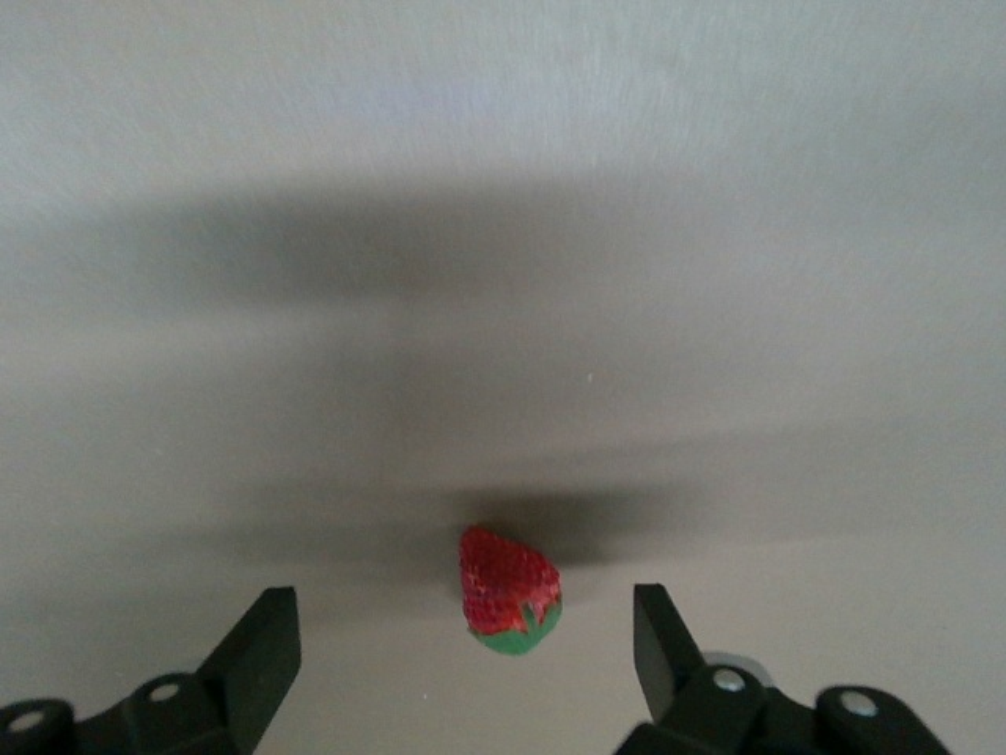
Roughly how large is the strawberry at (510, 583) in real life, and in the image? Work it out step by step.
True size ≈ 3.2 cm
Edge pixels: (510, 540), (510, 653)
Apparent size = 653 − 540 = 113 px
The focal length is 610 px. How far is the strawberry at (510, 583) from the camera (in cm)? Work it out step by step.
Depth = focal length × true size / apparent size = 610 × 3.2 / 113 = 17.3 cm
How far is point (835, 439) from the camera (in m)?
0.18
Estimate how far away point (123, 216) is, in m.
0.16
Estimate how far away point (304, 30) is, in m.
0.14
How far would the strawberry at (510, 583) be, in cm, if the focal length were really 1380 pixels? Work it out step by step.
Depth = focal length × true size / apparent size = 1380 × 3.2 / 113 = 39.1 cm
